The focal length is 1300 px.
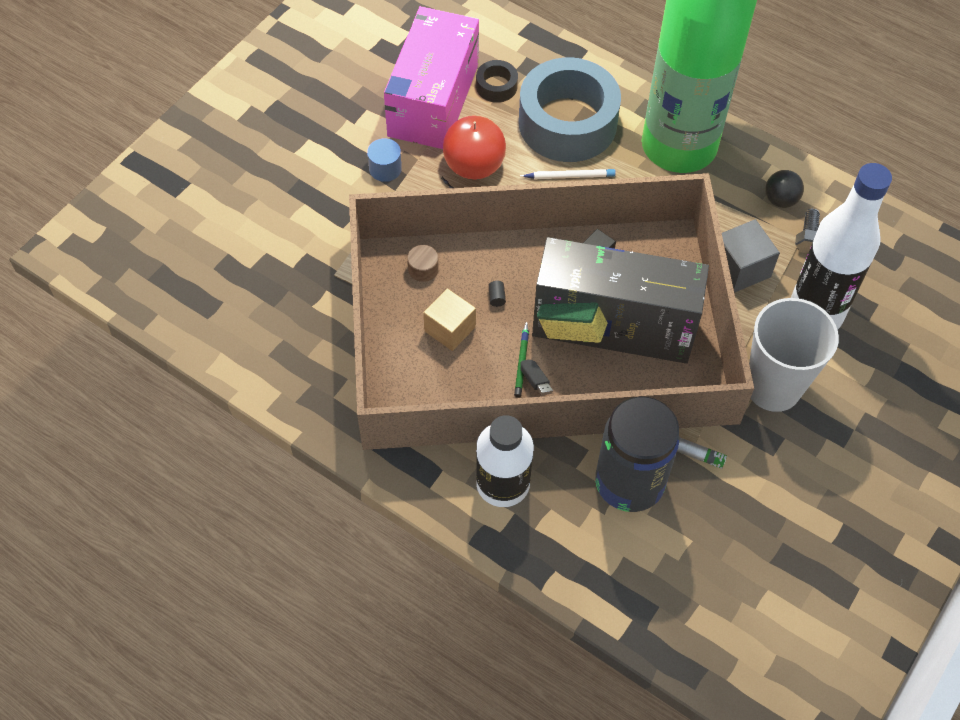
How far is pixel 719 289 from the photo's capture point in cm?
133.8

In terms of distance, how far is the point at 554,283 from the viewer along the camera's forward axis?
127.5 centimetres

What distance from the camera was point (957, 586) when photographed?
49.00 inches

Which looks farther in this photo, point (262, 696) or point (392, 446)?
point (262, 696)

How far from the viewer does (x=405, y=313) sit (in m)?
1.37

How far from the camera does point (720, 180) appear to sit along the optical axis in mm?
1471

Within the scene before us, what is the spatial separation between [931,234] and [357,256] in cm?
63.3

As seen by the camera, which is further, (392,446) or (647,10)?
(647,10)

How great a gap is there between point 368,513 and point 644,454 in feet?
3.21

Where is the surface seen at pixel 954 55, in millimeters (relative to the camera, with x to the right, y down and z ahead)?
(937, -601, 2575)

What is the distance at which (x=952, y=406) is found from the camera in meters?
1.33

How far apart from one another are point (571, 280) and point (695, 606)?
1.093ft

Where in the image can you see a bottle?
[504, 462]

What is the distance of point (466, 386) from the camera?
133.0cm

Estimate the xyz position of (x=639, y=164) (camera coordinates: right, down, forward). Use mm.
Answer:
(181, -222, 1482)

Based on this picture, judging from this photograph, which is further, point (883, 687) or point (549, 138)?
point (549, 138)

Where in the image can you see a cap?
[497,293]

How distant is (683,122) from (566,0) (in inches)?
52.16

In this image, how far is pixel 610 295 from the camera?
1.27 meters
